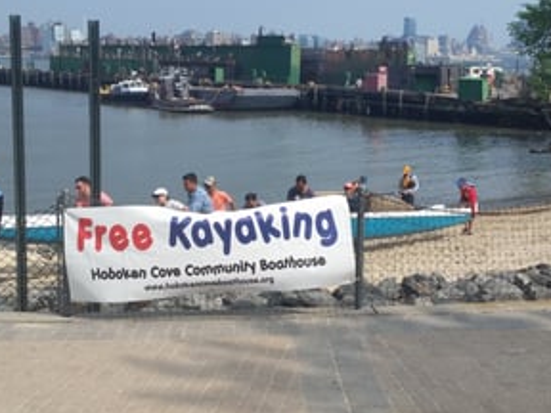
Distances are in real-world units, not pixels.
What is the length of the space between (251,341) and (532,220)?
16.5 meters

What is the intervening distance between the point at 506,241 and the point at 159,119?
199 feet

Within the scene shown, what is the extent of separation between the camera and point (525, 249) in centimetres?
1646

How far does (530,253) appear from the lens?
1594 centimetres

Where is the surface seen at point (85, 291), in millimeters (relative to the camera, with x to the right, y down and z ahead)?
(-1646, 736, 8352)

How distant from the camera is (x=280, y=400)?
20.9 feet

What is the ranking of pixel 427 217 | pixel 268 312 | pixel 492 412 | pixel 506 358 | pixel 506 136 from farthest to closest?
pixel 506 136, pixel 427 217, pixel 268 312, pixel 506 358, pixel 492 412

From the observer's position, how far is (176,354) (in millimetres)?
7348

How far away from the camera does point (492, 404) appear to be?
249 inches

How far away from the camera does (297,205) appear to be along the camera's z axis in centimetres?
859

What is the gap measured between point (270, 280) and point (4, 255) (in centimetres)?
808

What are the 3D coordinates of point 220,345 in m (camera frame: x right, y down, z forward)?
(-0.43, 1.09, 7.61)

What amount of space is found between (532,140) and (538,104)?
8976 millimetres

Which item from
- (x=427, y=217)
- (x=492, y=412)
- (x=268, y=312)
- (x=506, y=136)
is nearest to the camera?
(x=492, y=412)

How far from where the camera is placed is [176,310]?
28.7ft

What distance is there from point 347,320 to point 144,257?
185 centimetres

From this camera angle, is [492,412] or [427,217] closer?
[492,412]

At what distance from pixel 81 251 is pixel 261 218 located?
1580 mm

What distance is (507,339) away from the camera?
7849 millimetres

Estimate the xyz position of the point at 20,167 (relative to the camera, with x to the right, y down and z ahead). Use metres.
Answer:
(-2.33, -0.36, 8.81)

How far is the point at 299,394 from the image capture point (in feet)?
21.3

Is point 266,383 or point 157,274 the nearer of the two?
point 266,383

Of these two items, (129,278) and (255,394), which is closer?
(255,394)
